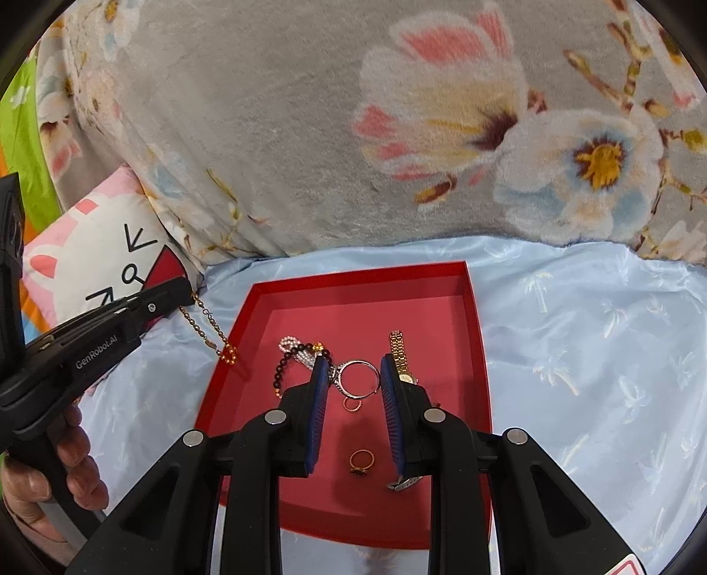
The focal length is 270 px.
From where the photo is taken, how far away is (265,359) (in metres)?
0.295

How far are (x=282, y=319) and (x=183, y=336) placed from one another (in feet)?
0.606

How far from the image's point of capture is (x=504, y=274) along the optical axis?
0.266 m

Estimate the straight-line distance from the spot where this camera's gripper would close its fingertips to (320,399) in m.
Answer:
0.036

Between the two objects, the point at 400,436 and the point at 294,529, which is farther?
the point at 294,529

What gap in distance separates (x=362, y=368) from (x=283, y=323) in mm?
121

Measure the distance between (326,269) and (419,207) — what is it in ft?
0.494

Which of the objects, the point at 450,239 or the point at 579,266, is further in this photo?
the point at 450,239

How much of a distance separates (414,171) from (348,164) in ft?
0.244

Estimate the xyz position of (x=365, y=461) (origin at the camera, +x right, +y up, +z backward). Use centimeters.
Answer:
(0.8, -13.4, -19.6)

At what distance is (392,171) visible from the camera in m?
0.278

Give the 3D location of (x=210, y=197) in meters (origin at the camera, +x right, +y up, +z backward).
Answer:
(-0.230, 0.159, -0.370)

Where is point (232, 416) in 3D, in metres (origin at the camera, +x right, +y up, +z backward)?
(-0.130, -0.126, -0.247)

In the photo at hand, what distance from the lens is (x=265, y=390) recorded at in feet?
0.874

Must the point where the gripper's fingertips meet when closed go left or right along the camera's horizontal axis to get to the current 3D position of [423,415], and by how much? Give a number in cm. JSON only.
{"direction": "right", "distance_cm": 2.0}

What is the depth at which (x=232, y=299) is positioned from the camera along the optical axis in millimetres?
382

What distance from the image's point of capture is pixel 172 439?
242 mm

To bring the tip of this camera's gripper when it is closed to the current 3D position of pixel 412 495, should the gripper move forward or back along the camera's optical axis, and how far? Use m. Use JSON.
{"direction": "forward", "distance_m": 0.038}

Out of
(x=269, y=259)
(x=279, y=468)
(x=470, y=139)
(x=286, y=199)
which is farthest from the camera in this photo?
(x=269, y=259)

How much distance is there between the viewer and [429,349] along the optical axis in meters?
0.252

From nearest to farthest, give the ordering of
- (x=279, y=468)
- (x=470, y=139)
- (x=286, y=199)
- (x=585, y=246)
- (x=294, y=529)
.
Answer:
(x=279, y=468) → (x=294, y=529) → (x=470, y=139) → (x=585, y=246) → (x=286, y=199)

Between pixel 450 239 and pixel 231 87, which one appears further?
pixel 450 239

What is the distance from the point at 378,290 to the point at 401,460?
0.234 meters

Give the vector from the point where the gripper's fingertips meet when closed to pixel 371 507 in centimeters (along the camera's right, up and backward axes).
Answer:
(1.2, -12.7, -3.8)

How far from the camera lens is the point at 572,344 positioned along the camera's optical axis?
19.6 centimetres

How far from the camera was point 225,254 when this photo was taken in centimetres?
47.8

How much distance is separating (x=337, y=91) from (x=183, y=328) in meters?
0.397
